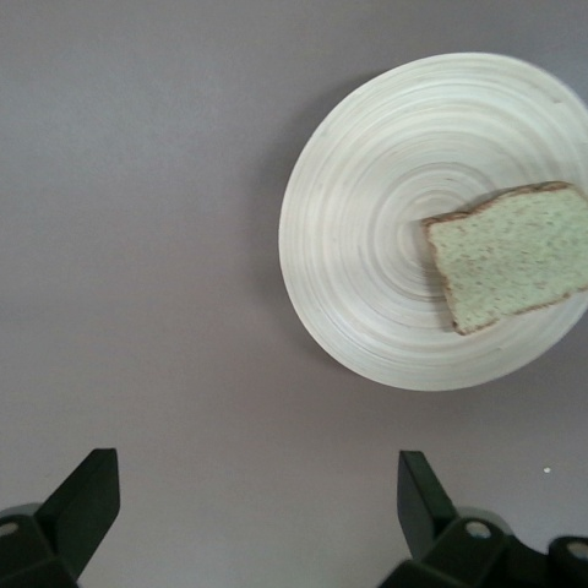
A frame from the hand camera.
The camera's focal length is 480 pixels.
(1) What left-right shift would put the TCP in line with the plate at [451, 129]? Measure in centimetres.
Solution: right by 15.3
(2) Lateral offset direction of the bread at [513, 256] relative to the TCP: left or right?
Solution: right
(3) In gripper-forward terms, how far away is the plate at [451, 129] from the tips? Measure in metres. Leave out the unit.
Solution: 0.268
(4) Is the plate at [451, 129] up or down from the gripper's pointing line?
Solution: up
